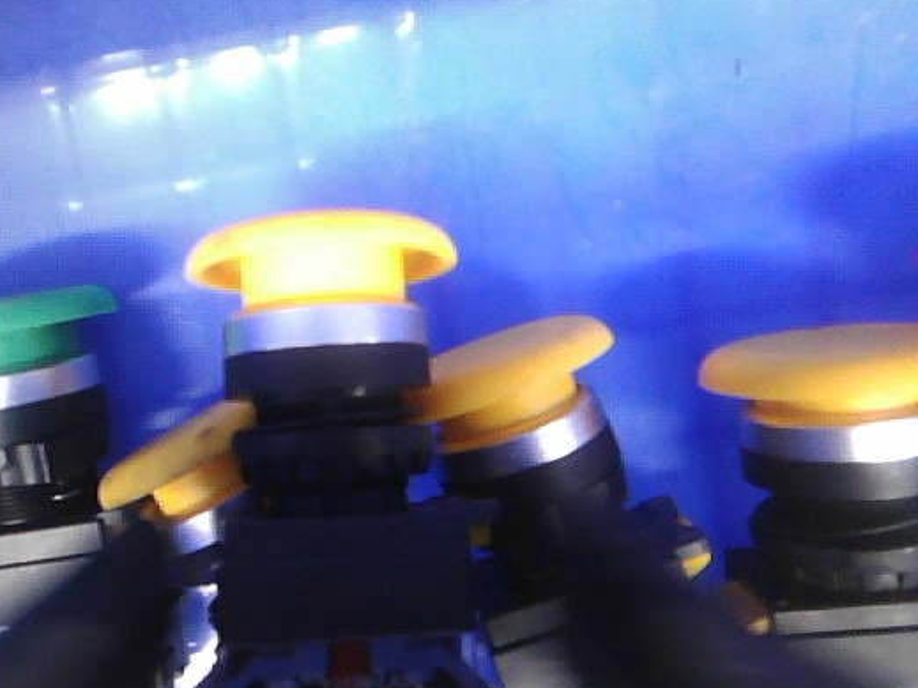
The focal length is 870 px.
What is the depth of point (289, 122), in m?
0.162
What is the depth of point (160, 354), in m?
0.165
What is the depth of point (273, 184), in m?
0.162
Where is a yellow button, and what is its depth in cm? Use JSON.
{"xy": [326, 255], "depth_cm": 11.2}
